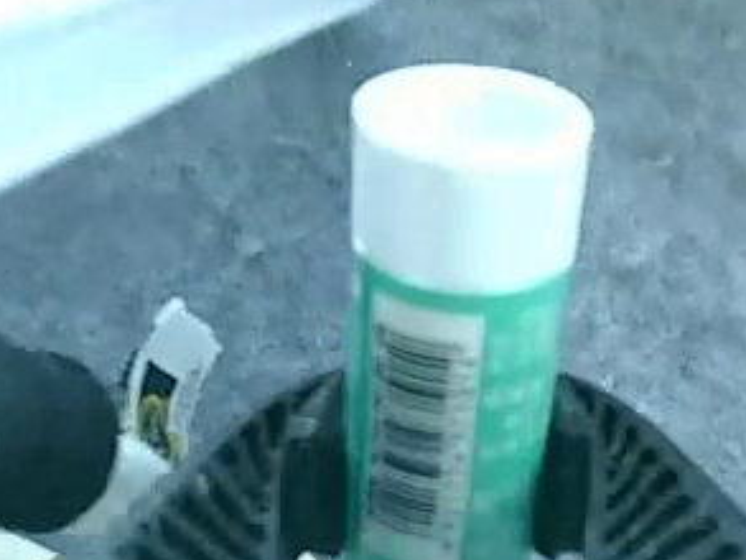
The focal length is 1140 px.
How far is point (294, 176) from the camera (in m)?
0.27
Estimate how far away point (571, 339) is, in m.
0.25
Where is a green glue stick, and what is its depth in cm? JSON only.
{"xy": [469, 151], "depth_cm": 9.6}
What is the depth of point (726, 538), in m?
0.10
